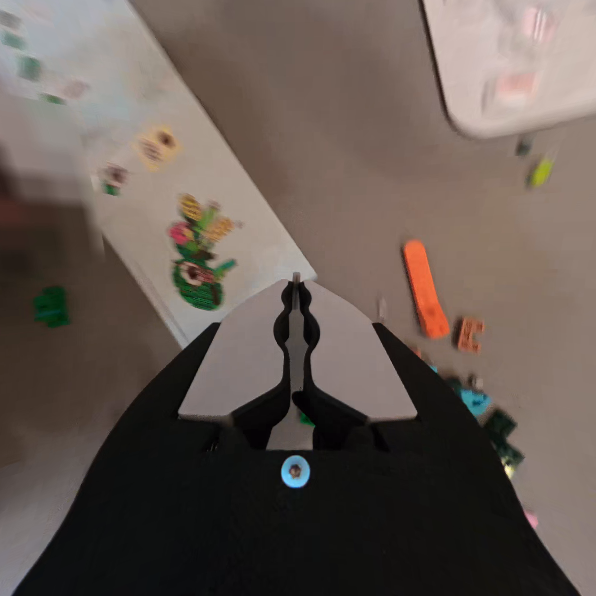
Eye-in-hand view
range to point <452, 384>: 0.190 meters
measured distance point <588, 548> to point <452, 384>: 0.161 meters
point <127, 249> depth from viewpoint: 0.209 meters
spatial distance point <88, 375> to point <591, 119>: 0.446 meters
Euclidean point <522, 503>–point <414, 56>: 0.355 meters
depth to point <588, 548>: 0.189 meters
